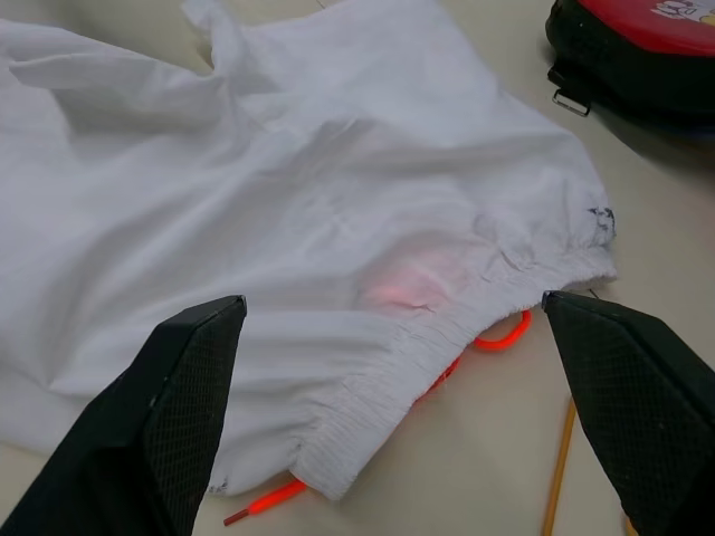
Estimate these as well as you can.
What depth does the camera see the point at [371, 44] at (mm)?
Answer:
Its depth is about 379 millimeters.
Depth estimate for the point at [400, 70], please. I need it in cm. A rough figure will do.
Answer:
Approximately 36 centimeters.
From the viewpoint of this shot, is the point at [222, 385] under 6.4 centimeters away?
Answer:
no
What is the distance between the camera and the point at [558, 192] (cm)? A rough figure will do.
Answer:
Looks like 33 centimeters.
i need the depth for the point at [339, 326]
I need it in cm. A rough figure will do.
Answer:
About 23 centimeters.
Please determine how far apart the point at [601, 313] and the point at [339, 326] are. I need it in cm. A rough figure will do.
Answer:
Just about 16 centimeters.
